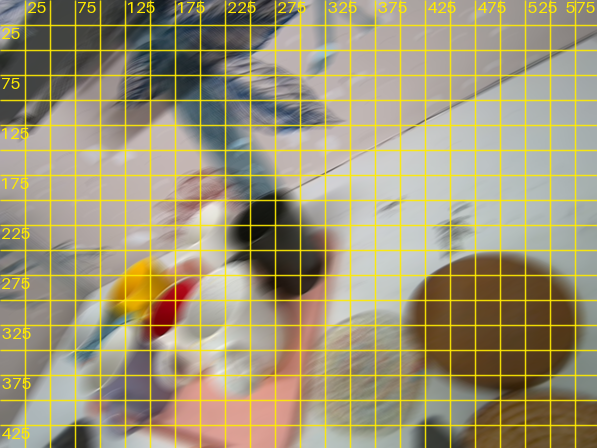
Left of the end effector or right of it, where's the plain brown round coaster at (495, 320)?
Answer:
right
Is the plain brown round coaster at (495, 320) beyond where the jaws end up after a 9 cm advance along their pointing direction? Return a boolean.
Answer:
true
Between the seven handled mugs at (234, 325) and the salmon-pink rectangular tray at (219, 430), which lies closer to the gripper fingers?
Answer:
seven handled mugs
